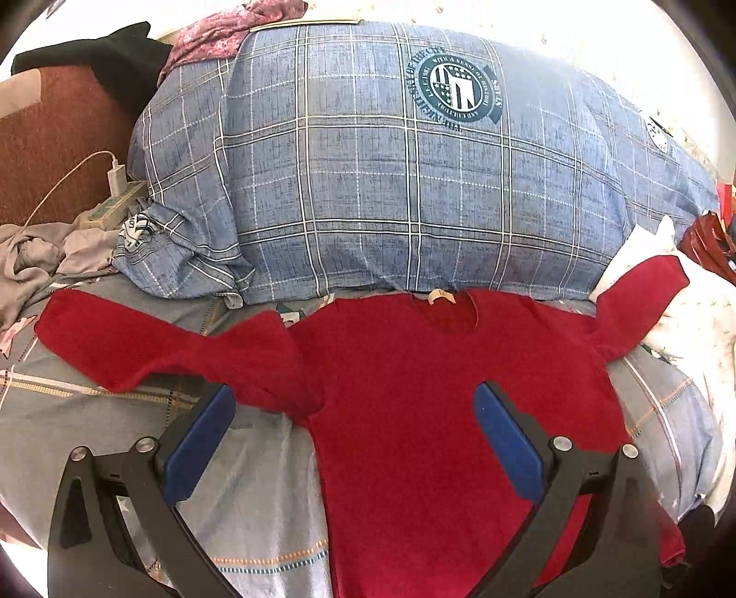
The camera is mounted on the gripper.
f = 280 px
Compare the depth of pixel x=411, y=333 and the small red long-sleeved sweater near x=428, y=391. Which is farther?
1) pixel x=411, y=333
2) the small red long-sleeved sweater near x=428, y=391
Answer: 1
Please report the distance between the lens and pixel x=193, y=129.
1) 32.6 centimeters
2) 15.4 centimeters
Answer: 1
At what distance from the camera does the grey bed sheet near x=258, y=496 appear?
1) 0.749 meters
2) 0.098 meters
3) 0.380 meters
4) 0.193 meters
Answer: 4
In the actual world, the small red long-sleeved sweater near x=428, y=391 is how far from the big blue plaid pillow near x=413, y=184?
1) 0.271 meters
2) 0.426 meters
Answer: 1
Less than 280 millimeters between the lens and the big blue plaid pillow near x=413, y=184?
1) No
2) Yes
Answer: 1
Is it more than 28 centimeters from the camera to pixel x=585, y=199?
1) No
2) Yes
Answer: 2
